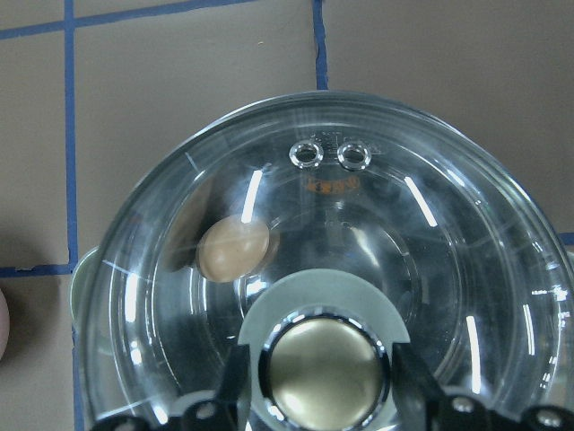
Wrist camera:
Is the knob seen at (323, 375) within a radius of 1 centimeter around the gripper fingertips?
No
